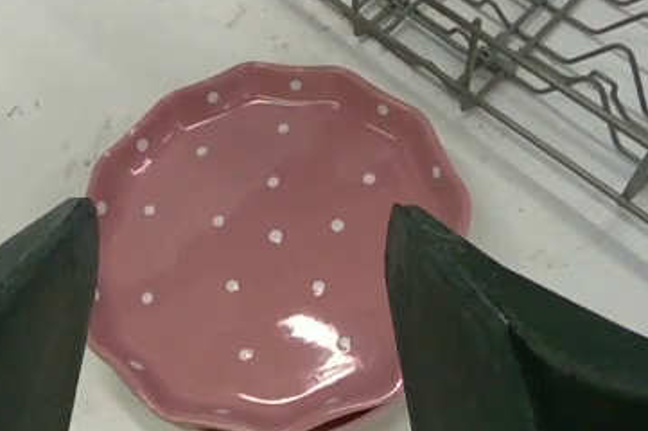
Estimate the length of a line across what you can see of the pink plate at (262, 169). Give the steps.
Real span ≈ 19.6 cm
Edge pixels: (186, 425), (334, 68)
Span in the image = √((334 − 186)² + (425 − 68)²) = 386 px
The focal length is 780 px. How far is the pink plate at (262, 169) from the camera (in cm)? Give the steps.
Distance from the camera = focal length × real span ÷ span in the image = 780 × 19.6 ÷ 386 = 39.6 cm
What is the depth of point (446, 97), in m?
0.475
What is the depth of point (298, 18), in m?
0.519
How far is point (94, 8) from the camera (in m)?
0.545
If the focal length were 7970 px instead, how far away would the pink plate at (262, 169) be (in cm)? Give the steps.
Distance from the camera = focal length × real span ÷ span in the image = 7970 × 19.6 ÷ 386 = 404.7 cm
